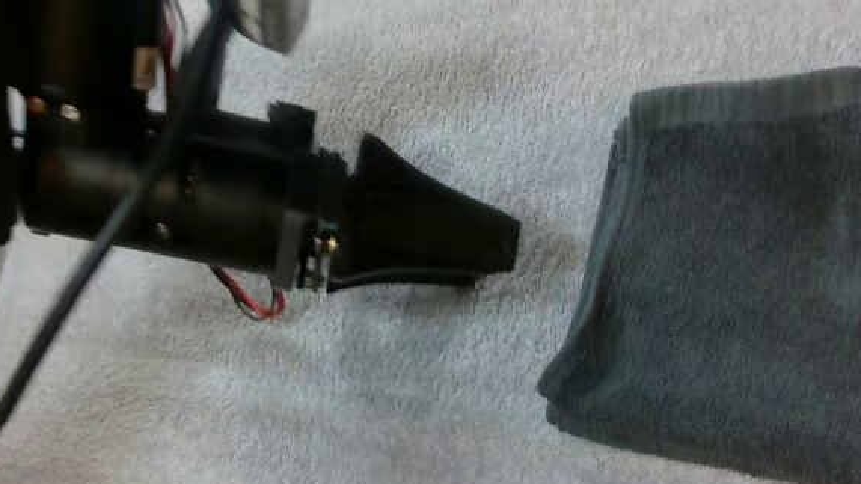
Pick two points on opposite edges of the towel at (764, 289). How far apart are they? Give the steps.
True size ≈ 16.4 cm
Endpoints: (725, 467), (814, 72)
Apparent size = √((814 - 725)² + (467 - 72)²) = 405 px
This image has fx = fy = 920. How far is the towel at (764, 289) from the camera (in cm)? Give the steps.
Distance from the camera = focal length × true size / apparent size = 920 × 16.4 / 405 = 37.3 cm
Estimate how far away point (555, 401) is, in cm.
39.3
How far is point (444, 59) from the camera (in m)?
0.484
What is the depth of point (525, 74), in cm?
45.3
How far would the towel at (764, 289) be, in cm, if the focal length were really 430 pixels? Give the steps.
Distance from the camera = focal length × true size / apparent size = 430 × 16.4 / 405 = 17.4 cm
